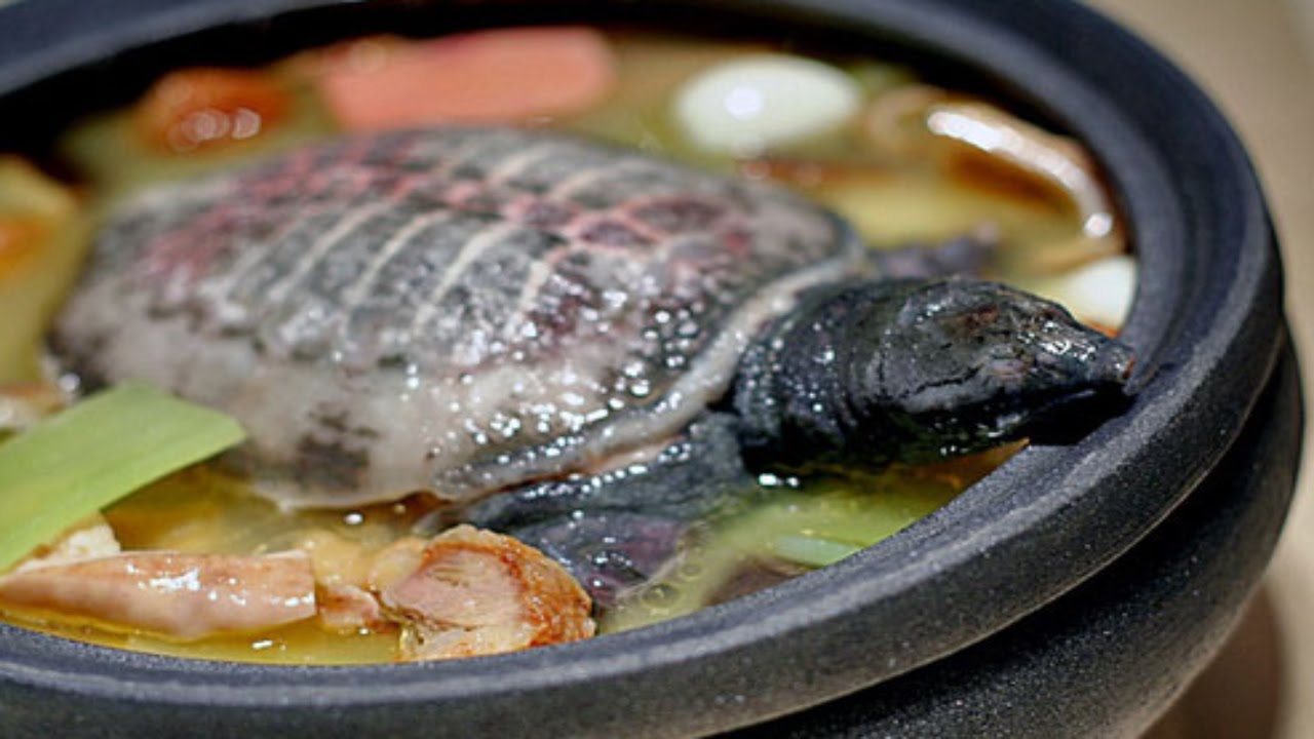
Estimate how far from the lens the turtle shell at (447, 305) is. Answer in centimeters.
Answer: About 43.3 centimeters from the camera.
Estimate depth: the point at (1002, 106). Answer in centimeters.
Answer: Depth: 51.5 centimeters.
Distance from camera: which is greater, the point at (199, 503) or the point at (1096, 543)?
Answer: The point at (199, 503), by depth.
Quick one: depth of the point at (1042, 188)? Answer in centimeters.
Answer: Roughly 50.2 centimeters.
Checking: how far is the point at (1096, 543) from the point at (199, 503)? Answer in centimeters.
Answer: That's roughly 16.7 centimeters.
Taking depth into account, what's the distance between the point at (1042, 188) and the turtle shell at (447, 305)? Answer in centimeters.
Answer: My estimate is 13.8 centimeters.
